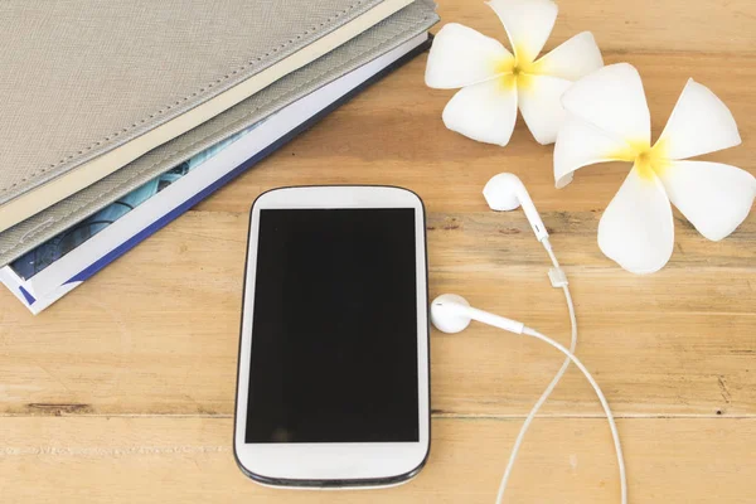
How much distance lies between the white flower petal at (638, 224) and the spot at (614, 134), point to point (mm)?

roughly 37 mm

In three-dimensional space, how far apart are the spot at (35, 334) and the white smartphone at (335, 338) (mm)?

roughly 121 mm

depth from camera for the earbud at (464, 314)
I need it in mm.

roughly 395 mm

the white flower petal at (638, 224) further than 830 mm from cam
Answer yes or no.

no

In this picture, how far from the camera is the white smartphone at (335, 338) (mm)?

roughly 395 mm

How far is the spot at (614, 134) from me, looking through this camera (mm)?

roughly 398 mm

Distance of the spot at (713, 275) from the lens (mm)?

roughly 419 mm

